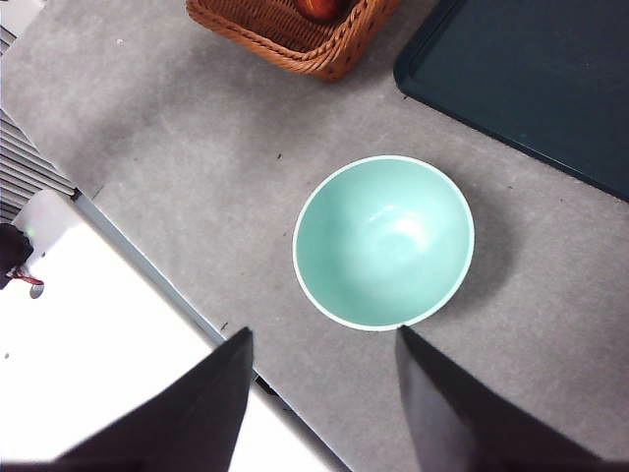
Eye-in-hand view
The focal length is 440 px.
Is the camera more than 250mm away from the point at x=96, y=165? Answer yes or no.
yes
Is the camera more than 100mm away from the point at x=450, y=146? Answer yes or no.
yes
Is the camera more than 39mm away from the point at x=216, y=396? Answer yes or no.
yes
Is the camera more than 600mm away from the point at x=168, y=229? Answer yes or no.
no
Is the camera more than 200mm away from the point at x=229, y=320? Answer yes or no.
yes
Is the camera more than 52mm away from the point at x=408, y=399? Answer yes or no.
yes
